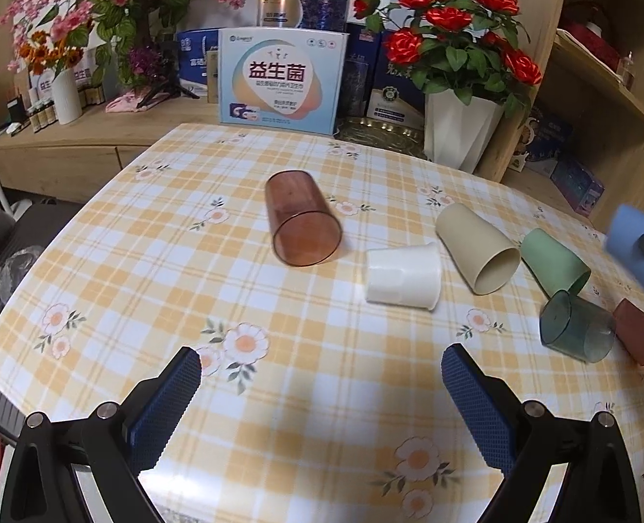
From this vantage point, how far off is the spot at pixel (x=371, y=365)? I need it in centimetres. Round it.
25 cm
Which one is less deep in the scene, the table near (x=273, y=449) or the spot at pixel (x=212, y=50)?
The table near (x=273, y=449)
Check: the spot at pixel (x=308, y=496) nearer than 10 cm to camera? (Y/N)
N
